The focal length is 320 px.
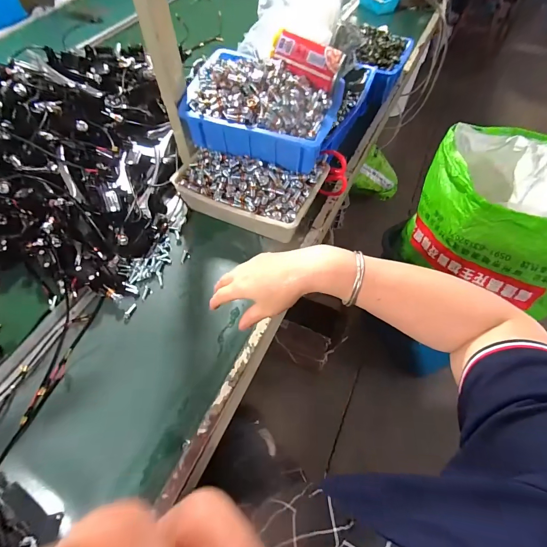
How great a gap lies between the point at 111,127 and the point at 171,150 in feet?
0.384

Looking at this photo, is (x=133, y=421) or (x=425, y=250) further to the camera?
(x=425, y=250)

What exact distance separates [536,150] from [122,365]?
39.09 inches

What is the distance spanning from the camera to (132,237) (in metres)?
0.551

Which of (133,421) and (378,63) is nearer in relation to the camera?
(133,421)

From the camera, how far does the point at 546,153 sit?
0.753m

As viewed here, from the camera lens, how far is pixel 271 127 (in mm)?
511

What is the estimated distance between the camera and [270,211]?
1.780 feet

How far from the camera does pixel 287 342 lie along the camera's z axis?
41.48 inches

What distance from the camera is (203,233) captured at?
615mm

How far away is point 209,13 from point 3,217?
1089 mm

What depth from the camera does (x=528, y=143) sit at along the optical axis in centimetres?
75.8

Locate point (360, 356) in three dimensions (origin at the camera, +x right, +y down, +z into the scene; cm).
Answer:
(31.9, 30.2, 115.8)

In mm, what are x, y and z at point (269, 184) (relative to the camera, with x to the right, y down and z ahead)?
(-5, -147, 538)

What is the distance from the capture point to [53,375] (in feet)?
1.528

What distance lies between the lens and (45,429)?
1.422 feet

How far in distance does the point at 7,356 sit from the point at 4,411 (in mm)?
83

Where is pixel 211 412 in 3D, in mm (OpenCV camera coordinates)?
(-84, 189, 433)

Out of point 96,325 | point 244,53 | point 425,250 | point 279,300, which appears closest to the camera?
point 279,300

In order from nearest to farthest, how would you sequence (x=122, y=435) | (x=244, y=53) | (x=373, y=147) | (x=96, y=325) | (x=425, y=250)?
(x=122, y=435) < (x=96, y=325) < (x=244, y=53) < (x=425, y=250) < (x=373, y=147)

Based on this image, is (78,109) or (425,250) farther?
(425,250)

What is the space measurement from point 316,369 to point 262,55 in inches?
38.52

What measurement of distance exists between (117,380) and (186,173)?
0.369 metres
